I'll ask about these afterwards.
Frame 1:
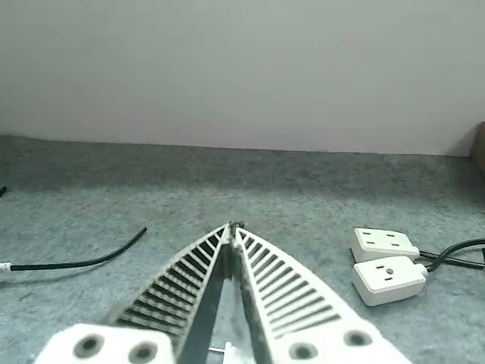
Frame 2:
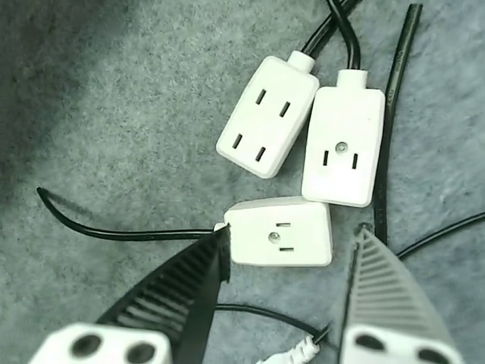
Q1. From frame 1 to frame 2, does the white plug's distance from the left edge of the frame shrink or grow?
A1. shrink

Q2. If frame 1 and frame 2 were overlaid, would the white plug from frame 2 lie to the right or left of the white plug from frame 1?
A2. left

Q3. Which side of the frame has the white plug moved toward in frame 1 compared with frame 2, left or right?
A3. right

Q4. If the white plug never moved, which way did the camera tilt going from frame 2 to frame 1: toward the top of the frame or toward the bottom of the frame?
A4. toward the top of the frame

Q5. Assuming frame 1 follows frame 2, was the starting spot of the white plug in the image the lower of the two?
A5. no

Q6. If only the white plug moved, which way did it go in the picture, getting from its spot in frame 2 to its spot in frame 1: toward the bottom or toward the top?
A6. toward the bottom

